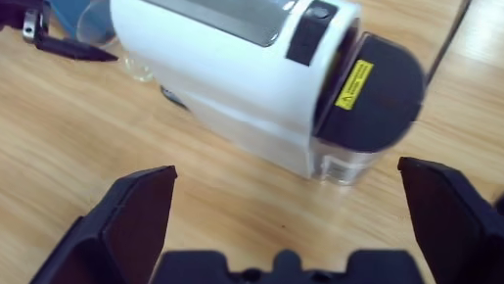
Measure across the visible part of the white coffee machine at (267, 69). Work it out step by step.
Actual size ~ 26.2 cm
Edge pixels: (112, 19), (414, 117)
Apparent size = sqrt((414 - 112)**2 + (117 - 19)**2) = 318 px
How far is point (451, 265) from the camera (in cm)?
8.4
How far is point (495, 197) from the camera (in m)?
0.374
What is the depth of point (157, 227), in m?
0.101
